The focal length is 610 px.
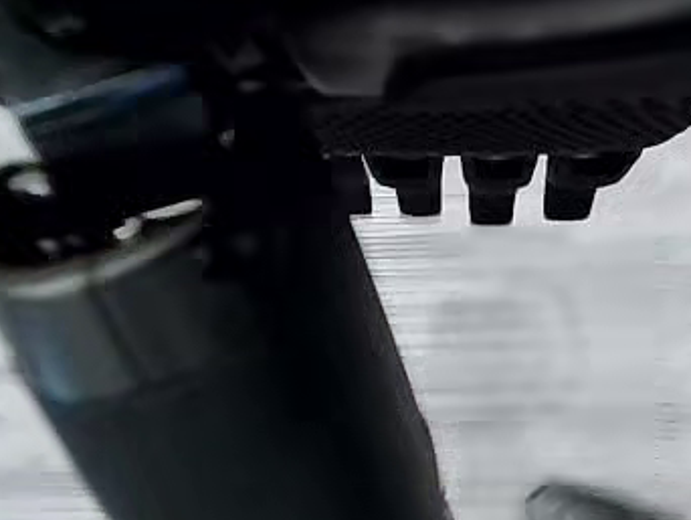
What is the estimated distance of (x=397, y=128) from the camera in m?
0.070

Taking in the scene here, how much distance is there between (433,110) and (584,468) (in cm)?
58.6

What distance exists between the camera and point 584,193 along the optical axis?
0.409 ft

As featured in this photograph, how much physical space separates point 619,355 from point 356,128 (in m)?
0.590

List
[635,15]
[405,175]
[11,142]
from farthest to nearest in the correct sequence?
[11,142]
[405,175]
[635,15]

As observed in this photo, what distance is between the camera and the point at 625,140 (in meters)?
0.077

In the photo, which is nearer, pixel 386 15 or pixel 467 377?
pixel 386 15

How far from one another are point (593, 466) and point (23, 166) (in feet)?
1.978

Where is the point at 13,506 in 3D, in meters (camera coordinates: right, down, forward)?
(-0.391, 0.297, 0.778)

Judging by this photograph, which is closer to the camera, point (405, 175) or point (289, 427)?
point (289, 427)

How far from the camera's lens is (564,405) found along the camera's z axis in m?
0.583

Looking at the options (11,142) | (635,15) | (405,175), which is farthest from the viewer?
(11,142)

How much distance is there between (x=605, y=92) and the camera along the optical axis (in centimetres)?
6.1

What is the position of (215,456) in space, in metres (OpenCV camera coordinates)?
(-0.012, 0.019, 0.060)

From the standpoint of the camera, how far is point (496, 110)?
0.067 m

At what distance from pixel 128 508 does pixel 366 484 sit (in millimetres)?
24

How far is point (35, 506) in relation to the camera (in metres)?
0.767

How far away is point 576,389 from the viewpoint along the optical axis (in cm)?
58.4

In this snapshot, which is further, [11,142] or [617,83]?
[11,142]

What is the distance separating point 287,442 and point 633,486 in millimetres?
592

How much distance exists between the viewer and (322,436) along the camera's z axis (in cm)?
6.1

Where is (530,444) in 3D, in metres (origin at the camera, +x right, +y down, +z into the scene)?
(0.186, 0.186, 0.582)
